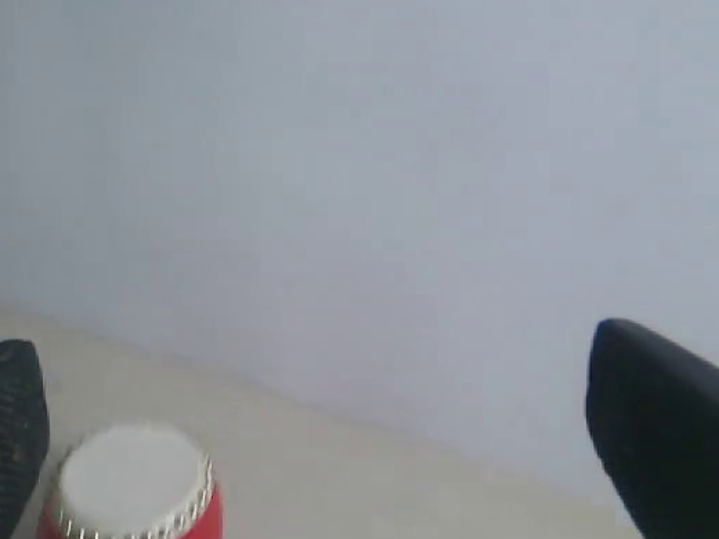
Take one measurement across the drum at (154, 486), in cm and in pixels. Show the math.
Physical size ≈ 12.1 cm
Opposite edges: (51, 486), (216, 486)
Size in pixels = 216 - 51 = 165 px
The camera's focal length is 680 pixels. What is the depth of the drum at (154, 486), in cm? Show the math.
Distance from the camera = focal length · physical size / size in pixels = 680 · 12.1 / 165 = 49.9 cm
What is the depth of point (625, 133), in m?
0.563
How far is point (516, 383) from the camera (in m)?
0.677
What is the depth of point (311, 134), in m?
0.671
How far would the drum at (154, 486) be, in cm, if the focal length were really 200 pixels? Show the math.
Distance from the camera = focal length · physical size / size in pixels = 200 · 12.1 / 165 = 14.7 cm
